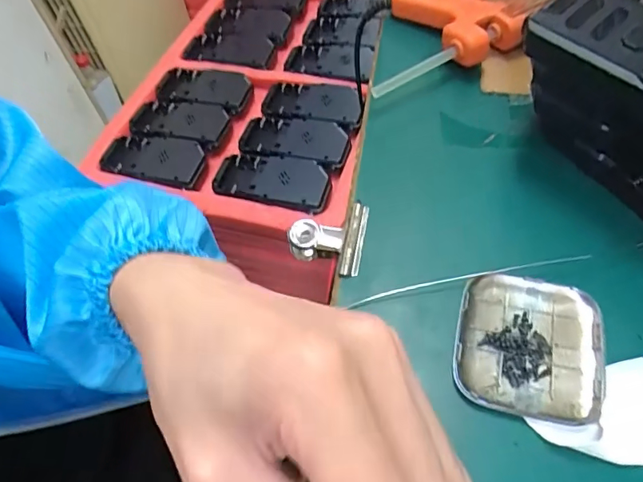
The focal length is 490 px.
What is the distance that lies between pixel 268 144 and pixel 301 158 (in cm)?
4.4

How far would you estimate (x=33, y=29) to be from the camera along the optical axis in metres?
0.947

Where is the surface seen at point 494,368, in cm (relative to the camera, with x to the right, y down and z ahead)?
(8.6, 6.3, 24.2)

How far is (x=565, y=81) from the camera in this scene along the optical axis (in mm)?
276

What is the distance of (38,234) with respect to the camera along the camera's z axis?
23.1 centimetres

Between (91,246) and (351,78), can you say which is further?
(351,78)

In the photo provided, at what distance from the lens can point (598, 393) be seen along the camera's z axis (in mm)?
228

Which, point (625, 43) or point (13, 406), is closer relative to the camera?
point (625, 43)

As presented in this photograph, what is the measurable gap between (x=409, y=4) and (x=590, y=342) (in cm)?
30.5

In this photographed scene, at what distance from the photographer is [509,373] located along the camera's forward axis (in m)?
0.240

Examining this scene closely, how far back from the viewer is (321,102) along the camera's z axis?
54.6 cm

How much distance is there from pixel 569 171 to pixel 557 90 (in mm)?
61

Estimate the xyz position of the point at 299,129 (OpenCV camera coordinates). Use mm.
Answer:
(-23, -117, 521)

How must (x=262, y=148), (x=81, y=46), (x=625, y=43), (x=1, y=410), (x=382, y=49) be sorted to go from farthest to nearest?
1. (x=81, y=46)
2. (x=262, y=148)
3. (x=382, y=49)
4. (x=1, y=410)
5. (x=625, y=43)

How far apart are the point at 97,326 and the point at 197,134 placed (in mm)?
346

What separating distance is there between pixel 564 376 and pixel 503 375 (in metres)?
0.028

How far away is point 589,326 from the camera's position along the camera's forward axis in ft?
0.795

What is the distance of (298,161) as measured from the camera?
49.3 centimetres

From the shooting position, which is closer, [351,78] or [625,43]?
[625,43]

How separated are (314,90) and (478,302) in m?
0.374

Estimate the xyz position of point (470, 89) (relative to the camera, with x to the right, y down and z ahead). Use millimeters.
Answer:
(110, -112, 361)

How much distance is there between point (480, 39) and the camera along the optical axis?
361mm

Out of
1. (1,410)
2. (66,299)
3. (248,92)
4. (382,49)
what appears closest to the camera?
(66,299)
